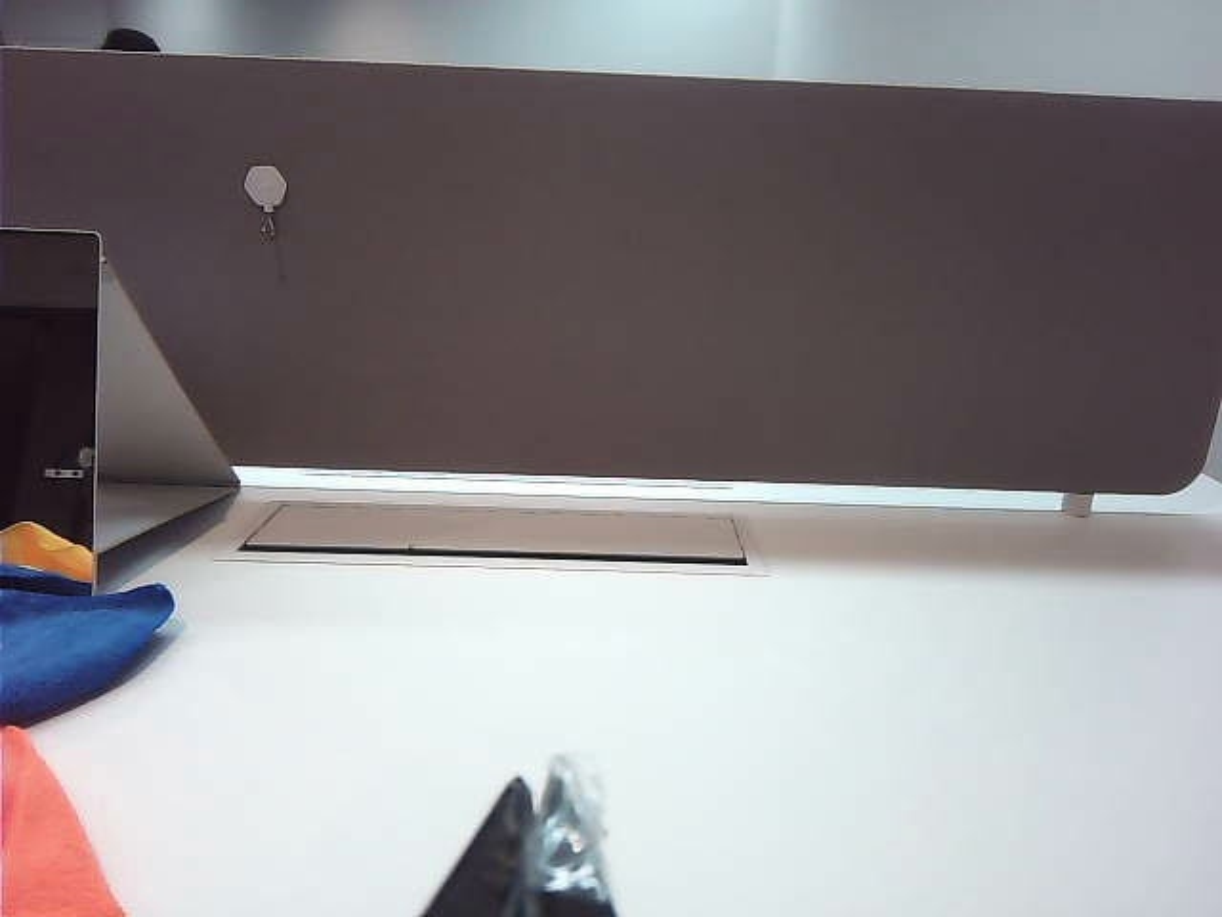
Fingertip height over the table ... 19.9 centimetres
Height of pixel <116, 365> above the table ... 13.7 centimetres
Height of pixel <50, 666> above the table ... 1.6 centimetres
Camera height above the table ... 26.4 centimetres
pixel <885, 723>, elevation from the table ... 0.0 centimetres
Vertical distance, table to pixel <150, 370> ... 12.7 centimetres
